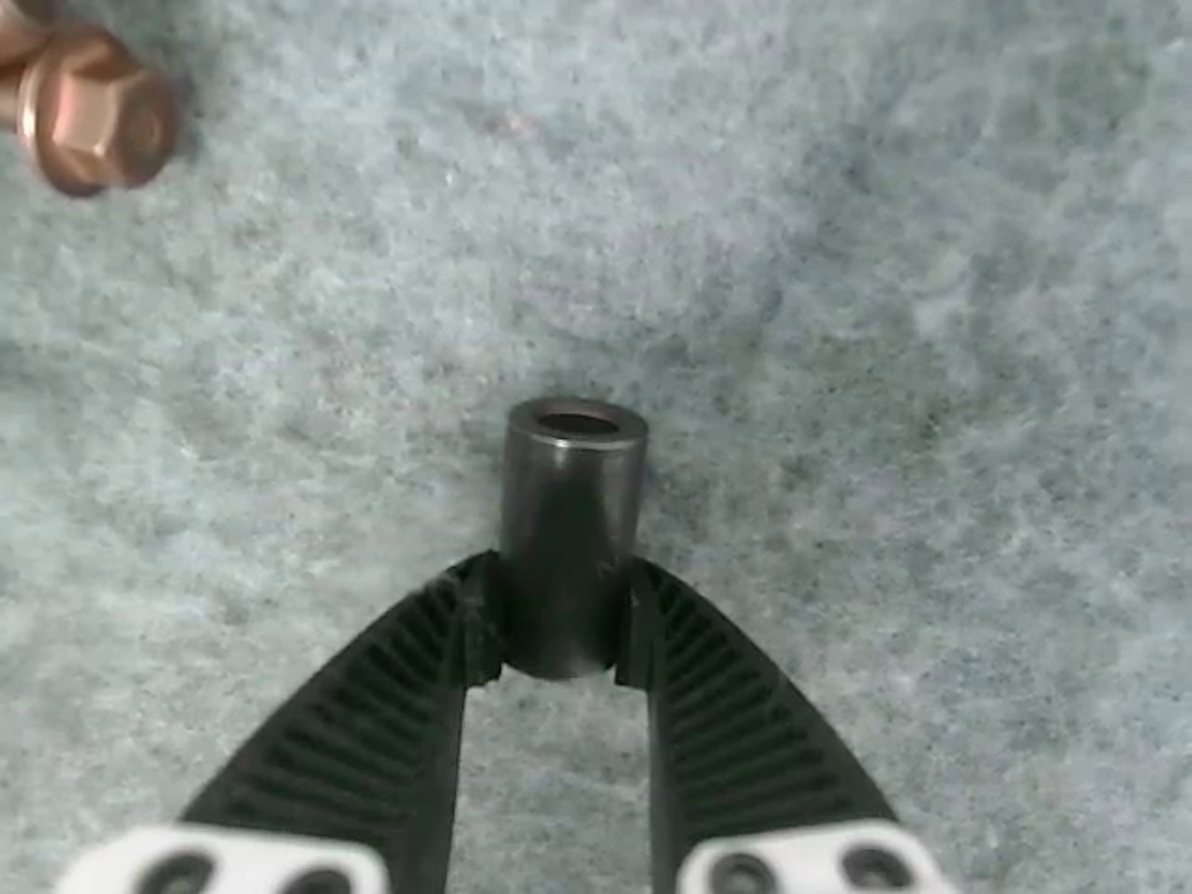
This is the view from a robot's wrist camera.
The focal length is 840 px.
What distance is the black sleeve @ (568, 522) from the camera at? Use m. Around 0.11 m.
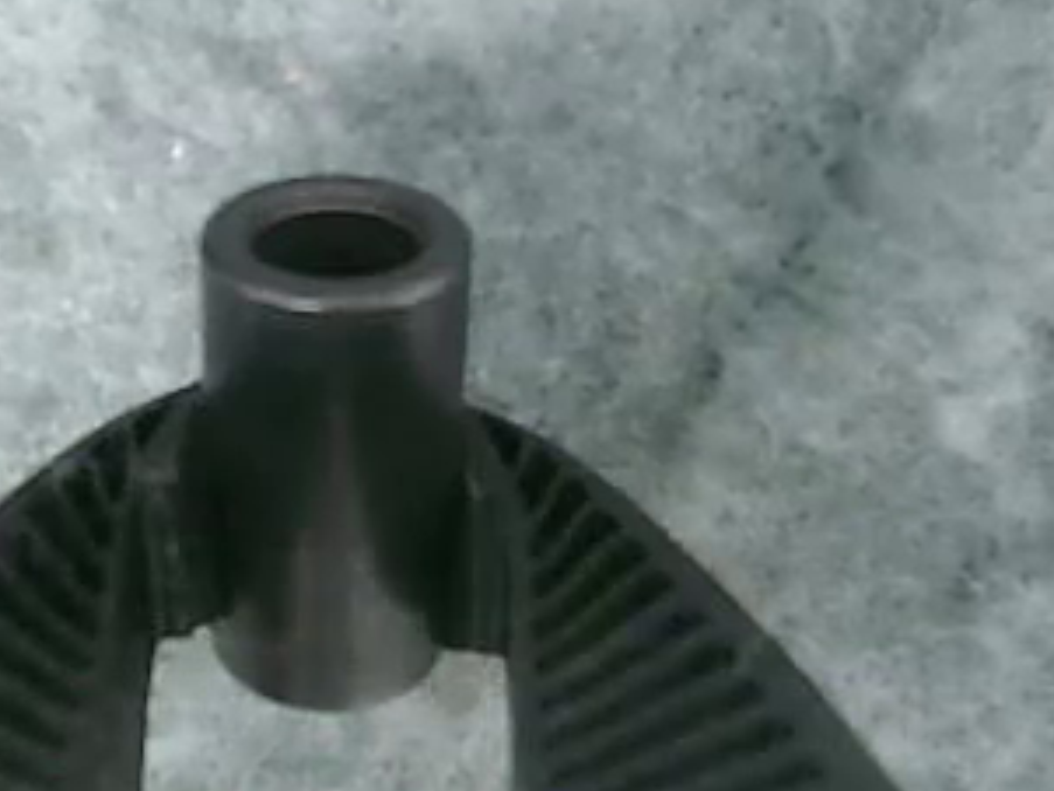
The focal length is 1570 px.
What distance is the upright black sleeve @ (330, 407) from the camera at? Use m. Around 0.11 m.
